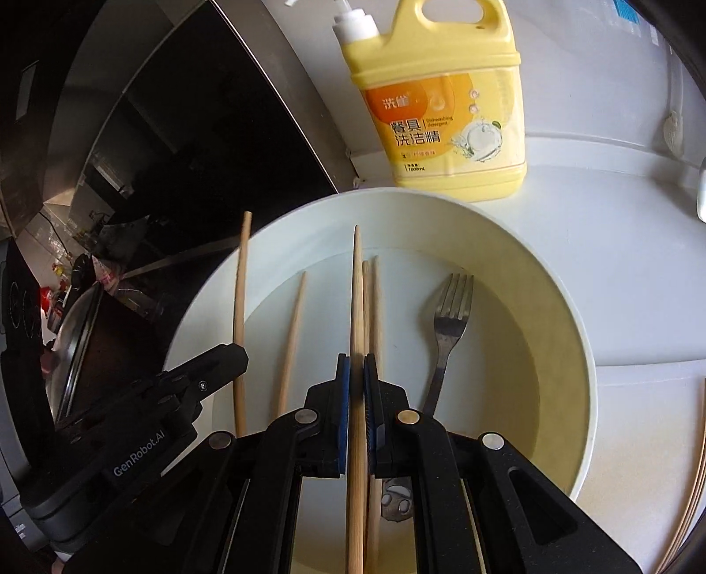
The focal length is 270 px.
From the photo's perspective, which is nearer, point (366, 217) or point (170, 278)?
point (366, 217)

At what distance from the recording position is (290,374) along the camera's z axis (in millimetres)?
202

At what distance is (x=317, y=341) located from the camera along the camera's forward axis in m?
0.208

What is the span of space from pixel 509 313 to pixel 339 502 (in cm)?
16.6

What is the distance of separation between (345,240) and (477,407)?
6.52 inches

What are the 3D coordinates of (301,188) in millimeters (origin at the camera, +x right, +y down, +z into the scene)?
(-58, -125, 280)

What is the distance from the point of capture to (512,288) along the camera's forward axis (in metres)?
0.147

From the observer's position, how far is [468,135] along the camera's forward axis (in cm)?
17.7

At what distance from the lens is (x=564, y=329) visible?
101 millimetres

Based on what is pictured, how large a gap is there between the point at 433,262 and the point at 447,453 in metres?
0.160

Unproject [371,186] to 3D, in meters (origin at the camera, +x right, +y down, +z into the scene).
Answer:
(0.022, -0.147, 0.324)

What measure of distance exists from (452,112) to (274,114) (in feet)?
0.511

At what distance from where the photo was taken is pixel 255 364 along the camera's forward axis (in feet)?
0.727

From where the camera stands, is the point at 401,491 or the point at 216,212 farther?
the point at 216,212

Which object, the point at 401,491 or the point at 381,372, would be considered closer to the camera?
the point at 401,491

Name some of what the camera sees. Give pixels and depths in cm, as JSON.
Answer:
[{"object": "yellow dish-soap bottle", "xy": [446, 105], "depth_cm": 15.9}, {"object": "metal fork", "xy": [449, 326], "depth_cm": 16.1}, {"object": "white basin", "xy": [565, 303], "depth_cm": 9.8}, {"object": "dark glossy appliance", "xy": [176, 132], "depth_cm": 21.3}]

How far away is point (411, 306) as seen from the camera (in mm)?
191

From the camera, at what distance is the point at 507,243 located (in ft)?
0.433
